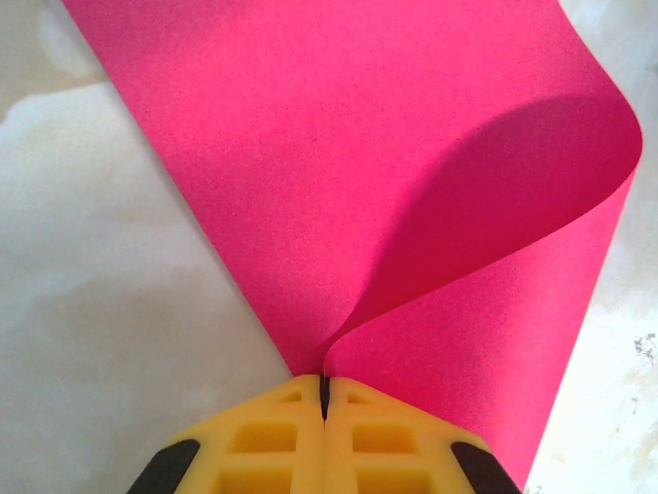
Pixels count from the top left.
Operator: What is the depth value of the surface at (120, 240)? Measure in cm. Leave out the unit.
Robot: 7.9
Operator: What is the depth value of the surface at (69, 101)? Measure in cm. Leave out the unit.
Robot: 7.3
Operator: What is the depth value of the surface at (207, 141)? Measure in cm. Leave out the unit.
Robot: 8.0
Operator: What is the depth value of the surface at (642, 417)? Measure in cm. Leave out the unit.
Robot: 12.5
